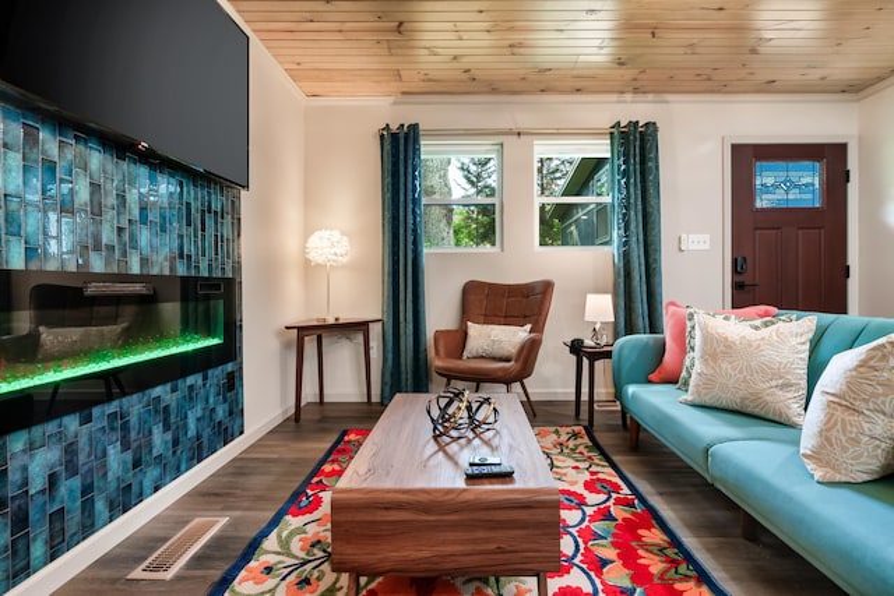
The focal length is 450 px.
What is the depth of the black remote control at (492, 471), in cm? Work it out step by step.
Edges: (464, 472), (514, 470)
Physical size across the line of sight ≈ 14.5 cm
Apparent size = √((514 - 464)² + (472 - 470)²) = 50 px
Depth = focal length · physical size / apparent size = 450 · 14.5 / 50 = 130.5 cm
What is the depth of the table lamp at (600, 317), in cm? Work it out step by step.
Edges: (598, 293), (598, 346)
Physical size across the line of sight ≈ 37.0 cm
Apparent size = 346 - 293 = 53 px
Depth = focal length · physical size / apparent size = 450 · 37.0 / 53 = 314.2 cm
